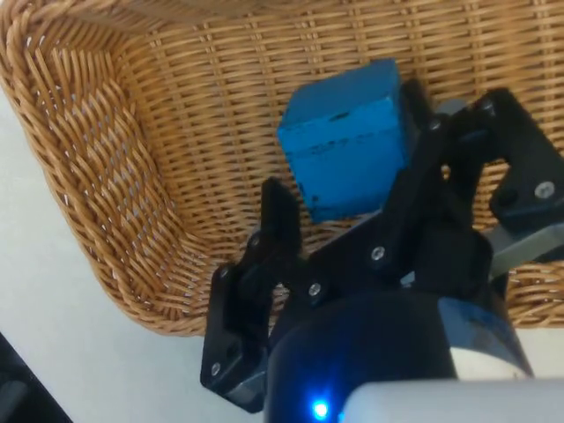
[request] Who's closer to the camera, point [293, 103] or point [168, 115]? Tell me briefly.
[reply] That would be point [293, 103].
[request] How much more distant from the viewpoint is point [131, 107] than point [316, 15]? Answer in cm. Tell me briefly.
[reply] 5 cm farther.
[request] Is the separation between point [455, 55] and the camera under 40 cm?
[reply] Yes.
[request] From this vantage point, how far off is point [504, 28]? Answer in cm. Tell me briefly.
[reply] Close to 24 cm.
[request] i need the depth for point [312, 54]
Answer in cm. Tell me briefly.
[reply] The camera is 26 cm from point [312, 54].
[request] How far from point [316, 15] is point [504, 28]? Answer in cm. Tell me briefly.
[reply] Estimated: 8 cm.
